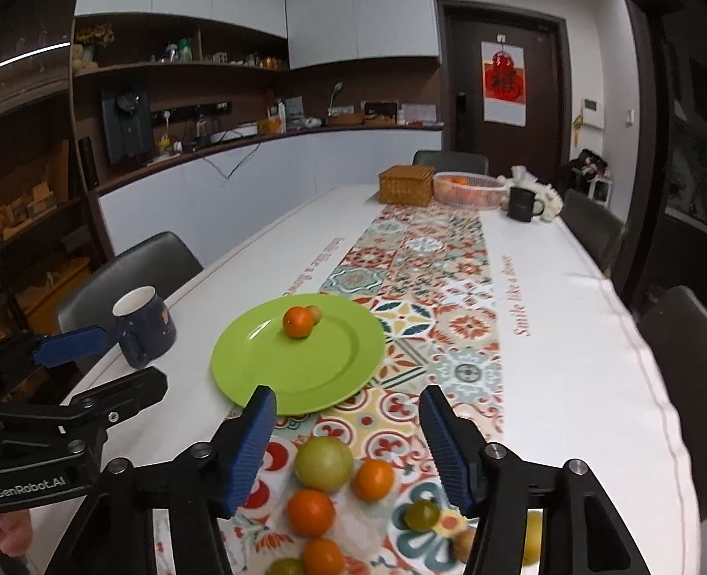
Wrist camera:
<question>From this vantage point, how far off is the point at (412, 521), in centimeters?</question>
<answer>17.7 cm</answer>
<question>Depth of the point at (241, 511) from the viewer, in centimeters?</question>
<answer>19.7 cm</answer>
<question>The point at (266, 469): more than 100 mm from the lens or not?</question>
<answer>Yes</answer>
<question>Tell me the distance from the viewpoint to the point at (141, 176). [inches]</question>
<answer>32.4 in</answer>
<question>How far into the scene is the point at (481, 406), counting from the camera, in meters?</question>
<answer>0.286 m</answer>
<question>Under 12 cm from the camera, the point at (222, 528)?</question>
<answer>No</answer>
